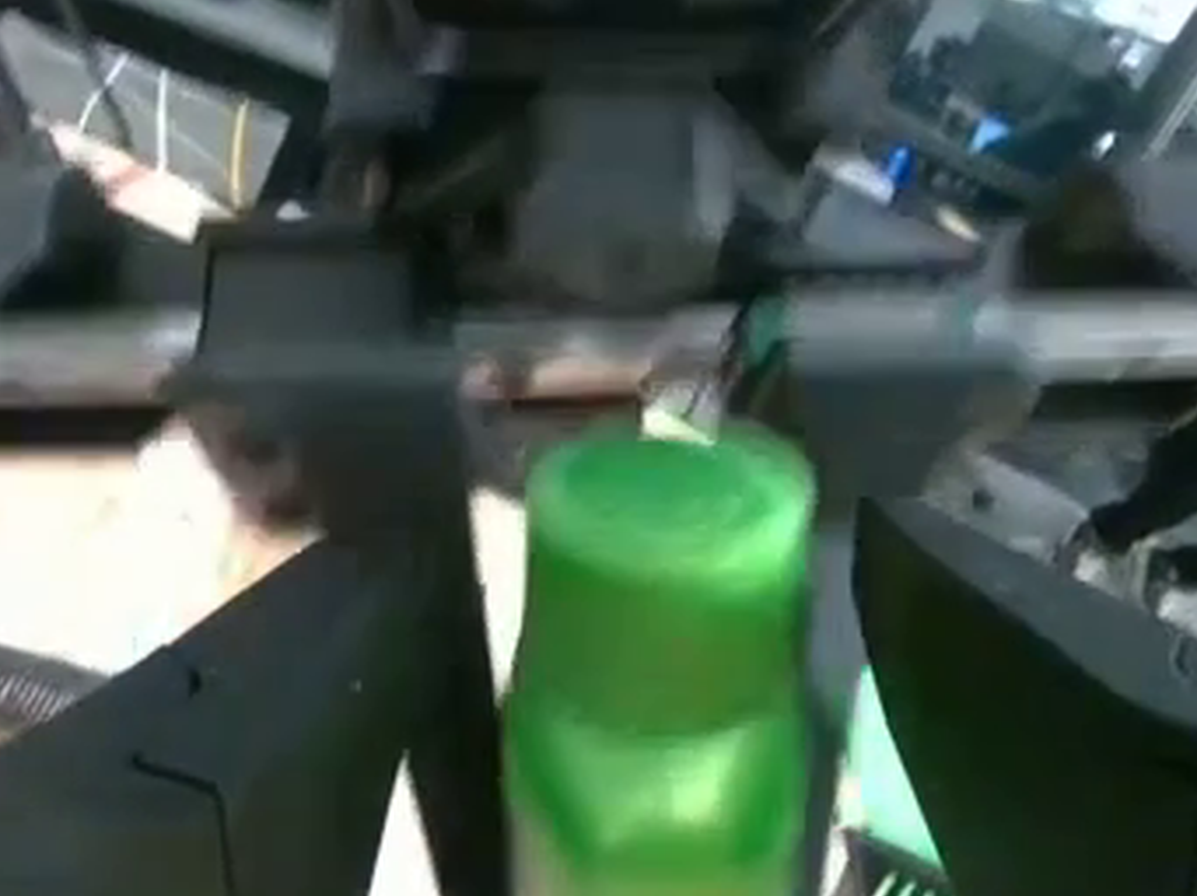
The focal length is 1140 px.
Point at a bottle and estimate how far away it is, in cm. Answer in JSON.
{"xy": [652, 722], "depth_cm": 8.5}
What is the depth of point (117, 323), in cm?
12.5
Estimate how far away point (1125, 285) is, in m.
0.125
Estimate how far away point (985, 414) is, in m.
0.118
